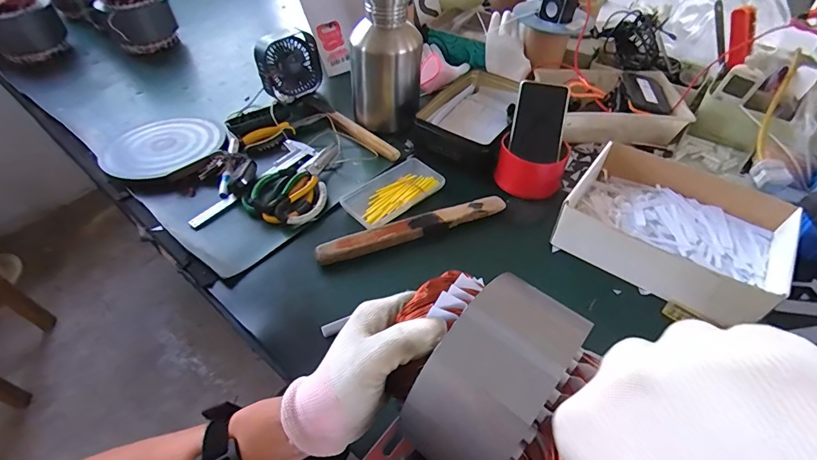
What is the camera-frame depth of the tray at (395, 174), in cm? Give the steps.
Edges: (353, 218), (432, 168)
Physical span parallel to the image plane ≈ 14.2 cm
Span in the image = √((432 - 353)² + (218 - 168)²) = 93 px
Focal length ≈ 410 px
Distance = focal length · physical span / span in the image = 410 · 14.2 / 93 = 62.6 cm
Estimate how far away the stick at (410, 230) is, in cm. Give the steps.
Edges: (314, 258), (503, 200)
Physical span parallel to the image plane ≈ 27.6 cm
Span in the image = √((503 - 314)² + (258 - 200)²) = 198 px
Distance = focal length · physical span / span in the image = 410 · 27.6 / 198 = 57.2 cm
